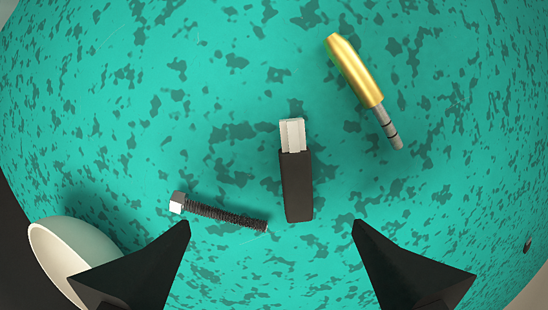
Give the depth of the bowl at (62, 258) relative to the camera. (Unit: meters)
0.121 meters

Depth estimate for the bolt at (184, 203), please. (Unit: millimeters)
113 millimeters

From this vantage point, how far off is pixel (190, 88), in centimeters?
10.2 centimeters

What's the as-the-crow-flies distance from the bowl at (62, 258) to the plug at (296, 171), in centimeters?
23.2 centimeters

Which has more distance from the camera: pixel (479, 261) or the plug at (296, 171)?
pixel (479, 261)

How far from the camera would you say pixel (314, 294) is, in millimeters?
150 millimeters

